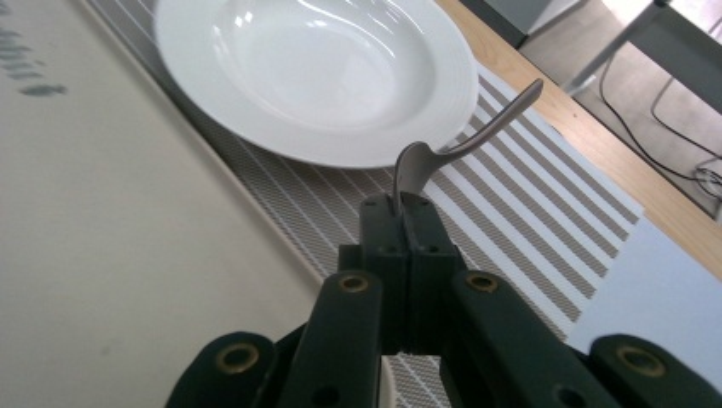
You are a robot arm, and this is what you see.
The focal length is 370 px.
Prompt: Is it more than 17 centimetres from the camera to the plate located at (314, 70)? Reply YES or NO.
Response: YES

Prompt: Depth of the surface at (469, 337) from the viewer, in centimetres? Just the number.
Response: 6.3

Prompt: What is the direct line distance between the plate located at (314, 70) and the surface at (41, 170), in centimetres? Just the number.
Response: 16.3

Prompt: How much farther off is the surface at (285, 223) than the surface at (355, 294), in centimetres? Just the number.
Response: 13.4

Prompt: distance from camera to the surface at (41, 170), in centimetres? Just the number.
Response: 18.0

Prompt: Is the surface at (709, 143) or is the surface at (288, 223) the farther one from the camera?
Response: surface at (709, 143)

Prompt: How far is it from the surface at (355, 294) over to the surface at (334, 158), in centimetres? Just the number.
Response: 13.3

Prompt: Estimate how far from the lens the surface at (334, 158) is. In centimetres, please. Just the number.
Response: 19.5

